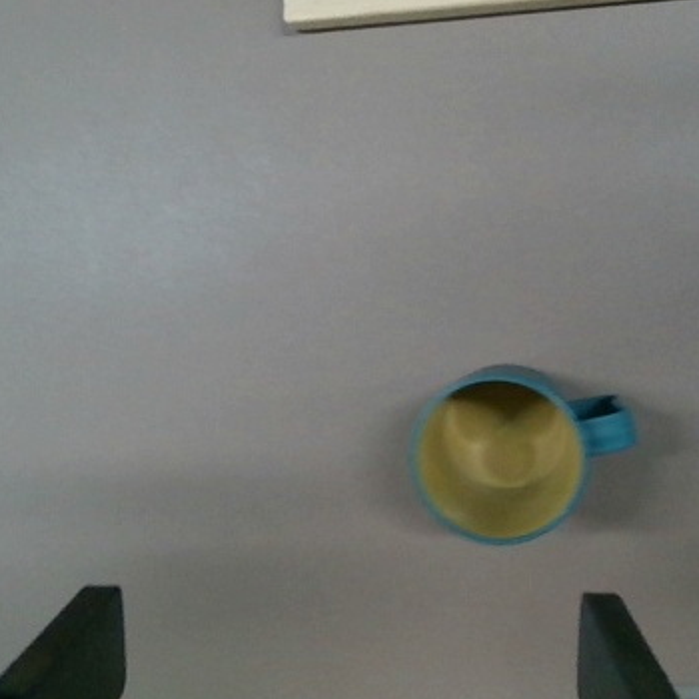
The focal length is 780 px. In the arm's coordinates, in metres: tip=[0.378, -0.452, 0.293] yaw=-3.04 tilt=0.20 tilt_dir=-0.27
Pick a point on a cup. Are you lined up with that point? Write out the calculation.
Cup: at (500, 460)
Going straight down, the gripper lands at: (476, 440)
Error right in the picture ≈ 0.014 m
Error up in the picture ≈ -0.011 m
Picture right, in the arm's axes = (cos(yaw), sin(yaw)) = (cos(-3.04), sin(-3.04)) = (-0.995, -0.101)
Picture up, in the arm's axes = (-sin(yaw), cos(yaw)) = (0.101, -0.995)
Move = error right * picture right + error up * picture up = 0.014 * (-0.995, -0.101) + (-0.011) * (0.101, -0.995) = (-0.015, 0.010) m
New position = tip + move = (0.378, -0.452) + (-0.015, 0.010) = (0.363, -0.442) m
Length of the move = sqrt((-0.015)^2 + 0.010^2) = 0.018 m
Lined up (within 0.02 m)? 0.018 < 0.02, so yes
